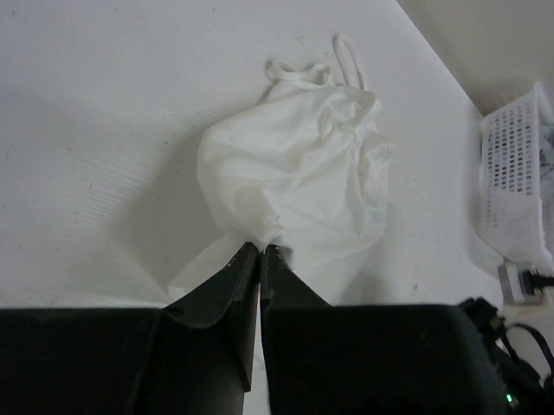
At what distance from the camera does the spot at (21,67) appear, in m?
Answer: About 0.205 m
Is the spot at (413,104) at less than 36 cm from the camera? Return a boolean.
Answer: False
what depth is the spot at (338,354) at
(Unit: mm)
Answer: About 31 mm
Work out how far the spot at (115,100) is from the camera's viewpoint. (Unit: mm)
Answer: About 239 mm
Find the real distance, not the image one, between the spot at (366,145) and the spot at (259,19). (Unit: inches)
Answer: About 7.3 in
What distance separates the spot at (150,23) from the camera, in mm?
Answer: About 260 mm
